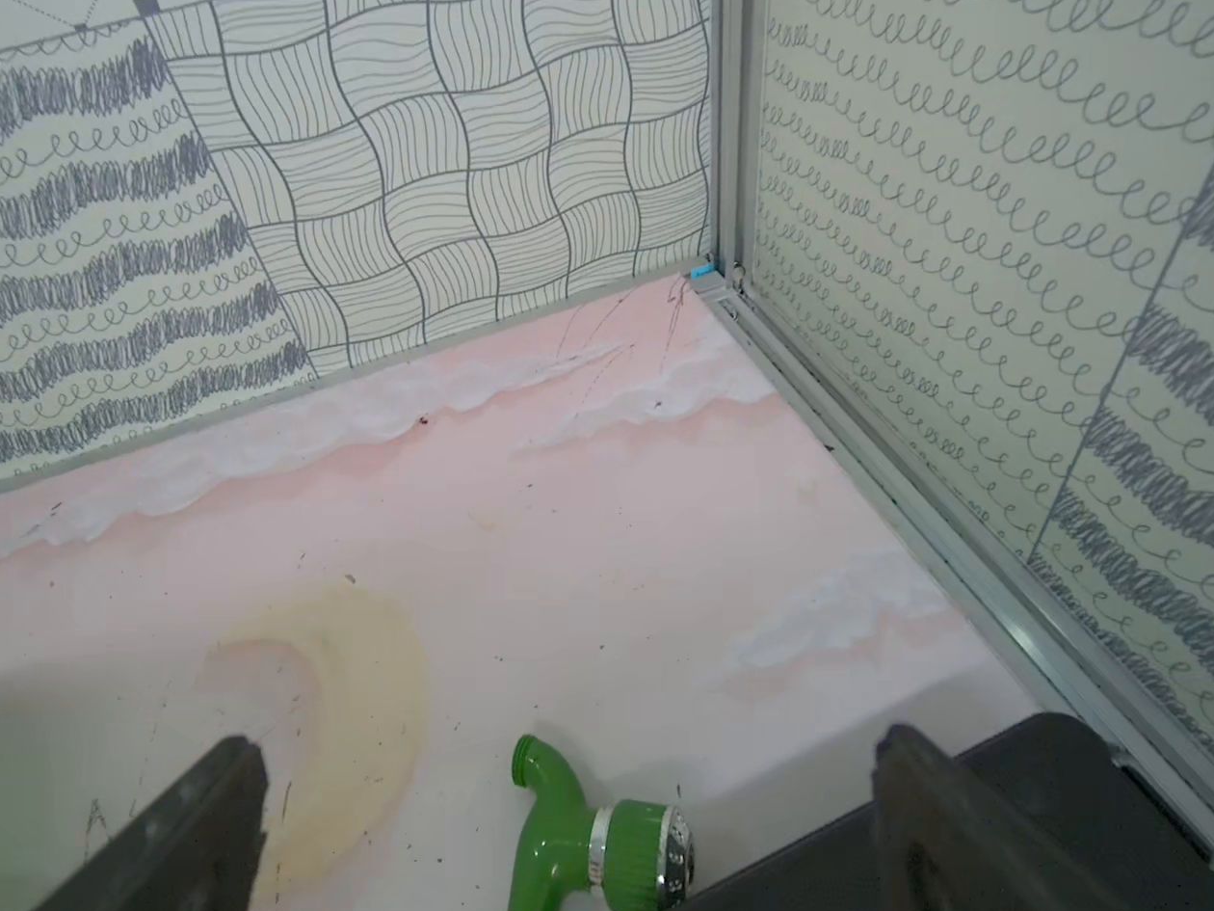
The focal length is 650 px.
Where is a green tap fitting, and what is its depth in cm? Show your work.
Position in the image: (616, 850)
Edge pixels: (516, 860), (690, 873)
Span in pixels = sqrt((690 - 516)**2 + (873 - 860)**2) = 174 px
True span ~ 7.0 cm
Depth = focal length * true span / span in pixels = 650 * 7.0 / 174 = 26.1 cm
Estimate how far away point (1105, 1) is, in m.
0.253
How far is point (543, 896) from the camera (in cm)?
25.3
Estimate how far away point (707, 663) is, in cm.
32.9
